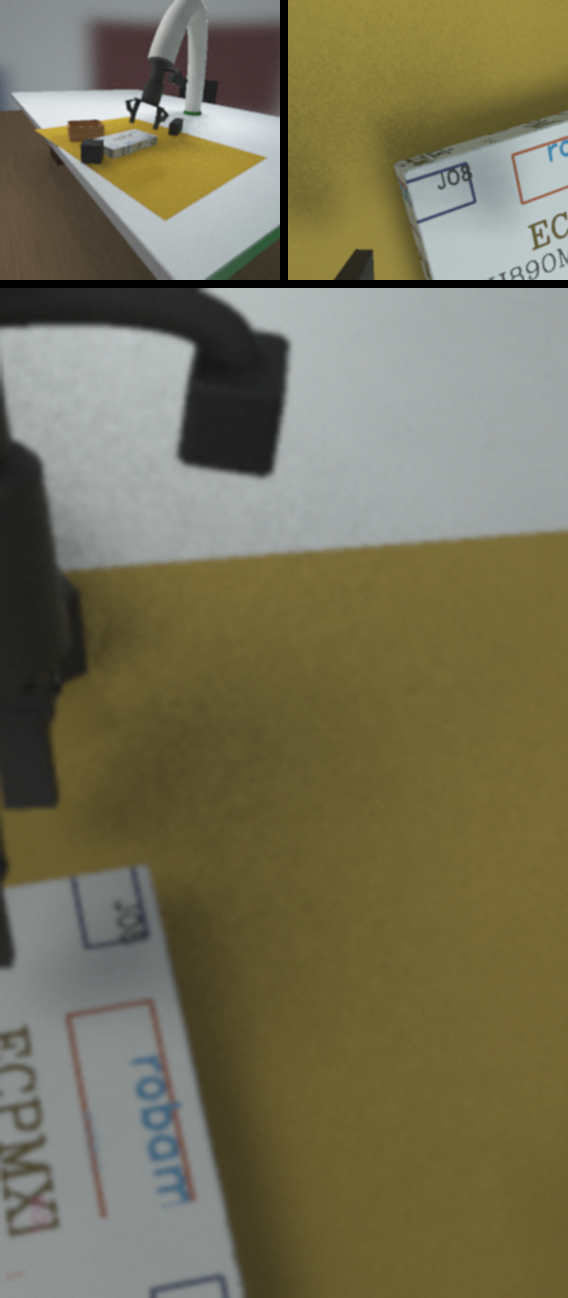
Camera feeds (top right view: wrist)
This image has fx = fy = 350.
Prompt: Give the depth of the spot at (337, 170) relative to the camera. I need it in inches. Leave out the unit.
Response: 6.6

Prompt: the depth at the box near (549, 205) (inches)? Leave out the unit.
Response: 6.8

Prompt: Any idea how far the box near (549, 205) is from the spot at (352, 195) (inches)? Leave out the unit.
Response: 3.9

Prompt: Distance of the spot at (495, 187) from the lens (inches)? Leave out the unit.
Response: 6.4

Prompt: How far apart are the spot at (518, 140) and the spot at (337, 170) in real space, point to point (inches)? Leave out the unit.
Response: 3.5

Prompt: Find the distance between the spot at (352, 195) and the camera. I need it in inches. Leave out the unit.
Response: 6.7

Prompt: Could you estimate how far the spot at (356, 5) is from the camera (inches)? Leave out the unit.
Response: 6.5

